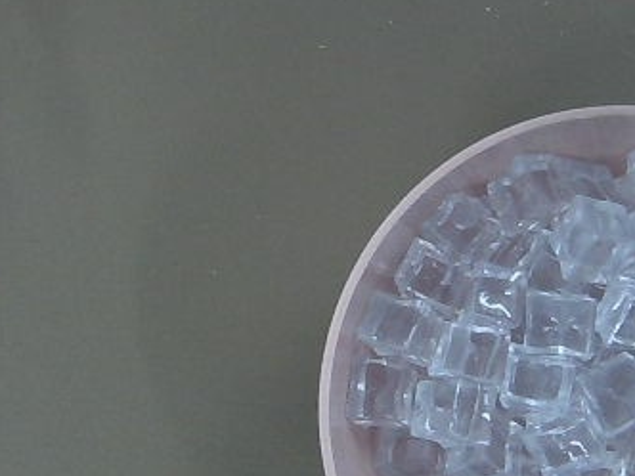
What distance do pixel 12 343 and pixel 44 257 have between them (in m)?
0.040

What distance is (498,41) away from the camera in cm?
38.9

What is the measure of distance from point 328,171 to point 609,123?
0.132m

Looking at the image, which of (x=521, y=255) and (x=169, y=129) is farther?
(x=169, y=129)

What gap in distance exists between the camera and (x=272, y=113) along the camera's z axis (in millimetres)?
391

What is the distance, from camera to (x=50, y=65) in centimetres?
39.5

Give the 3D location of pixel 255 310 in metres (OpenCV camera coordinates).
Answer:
(-0.027, 0.032, 0.387)

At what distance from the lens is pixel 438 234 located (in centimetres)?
32.4

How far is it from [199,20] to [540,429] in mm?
224

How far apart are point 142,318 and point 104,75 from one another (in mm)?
108

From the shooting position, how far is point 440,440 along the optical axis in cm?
32.5

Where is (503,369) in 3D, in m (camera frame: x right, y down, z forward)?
(0.068, 0.048, 0.323)

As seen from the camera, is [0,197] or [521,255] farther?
[0,197]

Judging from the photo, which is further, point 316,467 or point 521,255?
point 316,467

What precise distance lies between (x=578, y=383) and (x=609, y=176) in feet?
0.249

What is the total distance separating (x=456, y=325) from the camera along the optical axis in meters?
0.325

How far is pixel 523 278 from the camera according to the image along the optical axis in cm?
32.4

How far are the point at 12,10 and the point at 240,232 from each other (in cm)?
14.2

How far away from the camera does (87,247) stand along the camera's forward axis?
1.283ft

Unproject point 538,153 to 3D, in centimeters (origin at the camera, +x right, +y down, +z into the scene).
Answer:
(7.9, -3.0, 31.8)

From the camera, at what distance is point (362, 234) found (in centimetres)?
38.8
